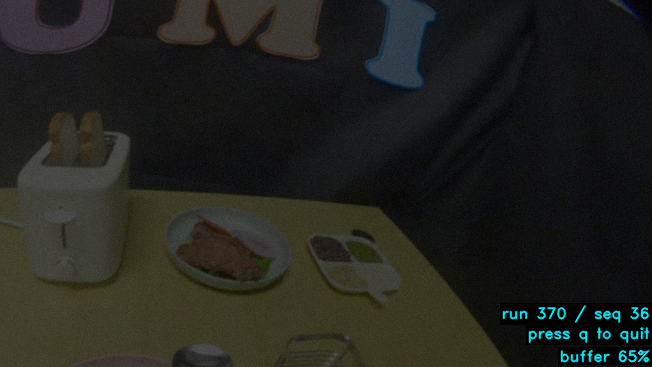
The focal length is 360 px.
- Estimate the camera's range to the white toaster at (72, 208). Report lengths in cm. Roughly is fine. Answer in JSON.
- {"answer_cm": 32}
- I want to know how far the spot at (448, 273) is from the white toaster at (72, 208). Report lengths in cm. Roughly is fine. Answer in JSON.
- {"answer_cm": 112}
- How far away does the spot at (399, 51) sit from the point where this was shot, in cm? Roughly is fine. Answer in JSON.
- {"answer_cm": 86}
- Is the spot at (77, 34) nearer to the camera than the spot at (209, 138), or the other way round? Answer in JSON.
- {"answer": "spot at (77, 34)"}
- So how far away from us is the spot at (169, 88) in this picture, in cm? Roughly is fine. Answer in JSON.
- {"answer_cm": 70}
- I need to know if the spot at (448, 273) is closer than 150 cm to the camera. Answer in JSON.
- {"answer": true}
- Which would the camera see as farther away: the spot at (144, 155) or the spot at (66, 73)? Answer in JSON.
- {"answer": "spot at (144, 155)"}
